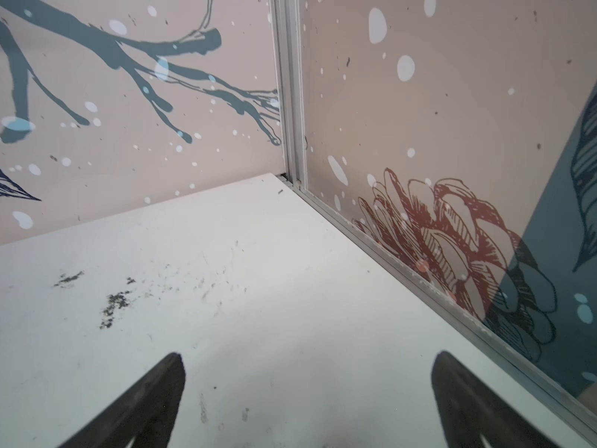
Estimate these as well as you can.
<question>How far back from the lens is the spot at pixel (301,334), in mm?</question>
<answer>241 mm</answer>
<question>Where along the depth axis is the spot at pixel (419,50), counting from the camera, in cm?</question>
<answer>24.1 cm</answer>
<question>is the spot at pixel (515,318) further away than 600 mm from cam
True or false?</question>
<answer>False</answer>
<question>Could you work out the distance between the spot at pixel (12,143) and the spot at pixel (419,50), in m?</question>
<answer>0.535 m</answer>
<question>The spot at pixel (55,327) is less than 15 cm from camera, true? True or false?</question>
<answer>False</answer>
